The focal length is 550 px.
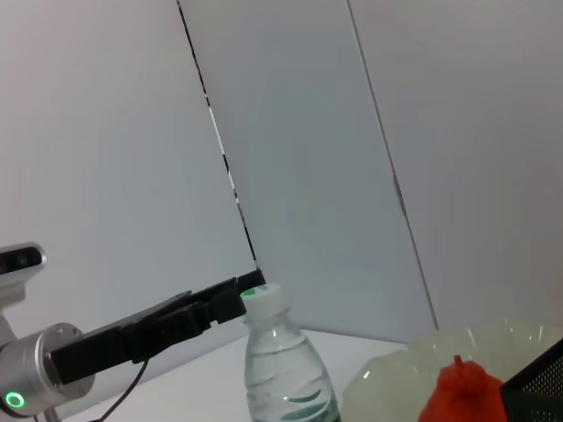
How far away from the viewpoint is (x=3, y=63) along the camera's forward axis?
823mm

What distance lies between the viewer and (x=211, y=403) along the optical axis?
2.323 ft

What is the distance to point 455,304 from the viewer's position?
2.049 ft

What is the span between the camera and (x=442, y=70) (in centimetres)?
55.4

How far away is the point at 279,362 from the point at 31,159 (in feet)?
1.989

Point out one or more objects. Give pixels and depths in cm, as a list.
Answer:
- bottle (283,368): 38.4 cm
- pen holder (544,387): 31.2 cm
- plate (397,378): 51.1 cm

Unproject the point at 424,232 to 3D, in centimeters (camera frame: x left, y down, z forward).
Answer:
(-16.3, 2.5, 63.4)

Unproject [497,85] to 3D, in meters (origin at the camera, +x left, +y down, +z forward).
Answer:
(-0.197, -0.114, 0.509)

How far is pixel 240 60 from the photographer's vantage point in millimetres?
867

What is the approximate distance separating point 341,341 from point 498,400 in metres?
0.400

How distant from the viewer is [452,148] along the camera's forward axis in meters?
0.569

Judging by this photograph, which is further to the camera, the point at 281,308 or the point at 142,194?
the point at 142,194

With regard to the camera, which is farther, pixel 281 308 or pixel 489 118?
pixel 489 118

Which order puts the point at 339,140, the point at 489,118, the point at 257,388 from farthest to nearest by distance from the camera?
the point at 339,140 → the point at 489,118 → the point at 257,388

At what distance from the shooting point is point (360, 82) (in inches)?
25.84

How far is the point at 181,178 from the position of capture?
94.9 centimetres

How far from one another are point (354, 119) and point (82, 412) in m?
0.582

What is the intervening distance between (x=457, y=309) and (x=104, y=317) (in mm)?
535
